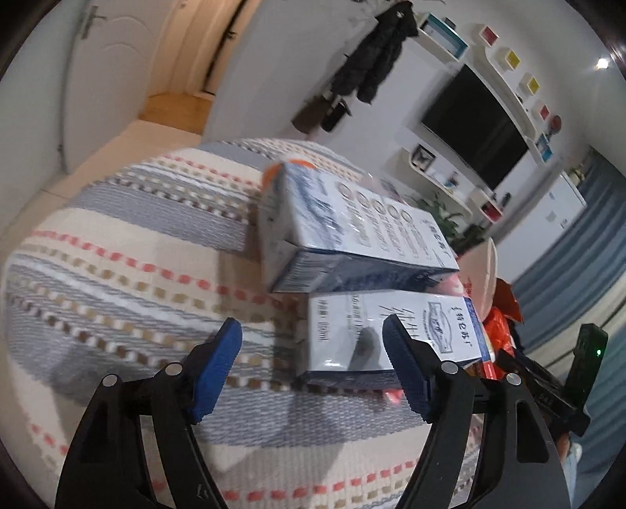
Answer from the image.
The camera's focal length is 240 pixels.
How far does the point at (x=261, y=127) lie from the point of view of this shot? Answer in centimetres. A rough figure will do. 150 centimetres.
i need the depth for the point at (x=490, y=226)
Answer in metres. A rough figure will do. 2.13 metres.
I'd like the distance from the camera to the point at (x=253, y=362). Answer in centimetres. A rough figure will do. 13 centimetres.
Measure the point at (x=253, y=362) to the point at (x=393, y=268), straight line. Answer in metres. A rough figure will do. 0.10 metres.
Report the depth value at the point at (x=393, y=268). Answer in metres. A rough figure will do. 0.13 metres.
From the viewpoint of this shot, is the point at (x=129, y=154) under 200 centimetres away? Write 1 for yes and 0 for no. 1
